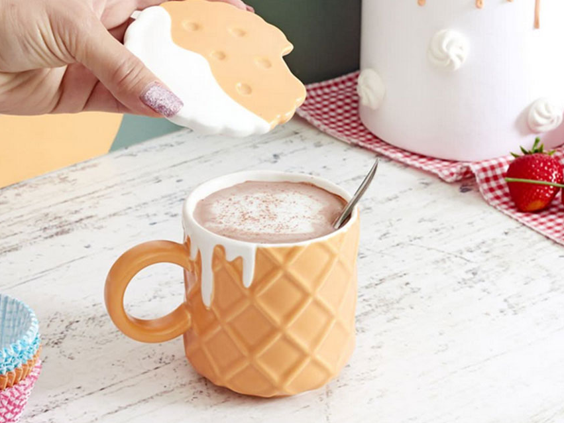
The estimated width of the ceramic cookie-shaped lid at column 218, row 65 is 9 cm.
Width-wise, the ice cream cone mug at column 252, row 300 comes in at 12 cm.
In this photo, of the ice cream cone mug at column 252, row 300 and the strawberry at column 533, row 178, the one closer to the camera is the ice cream cone mug.
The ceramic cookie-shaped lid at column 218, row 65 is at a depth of 80 cm.
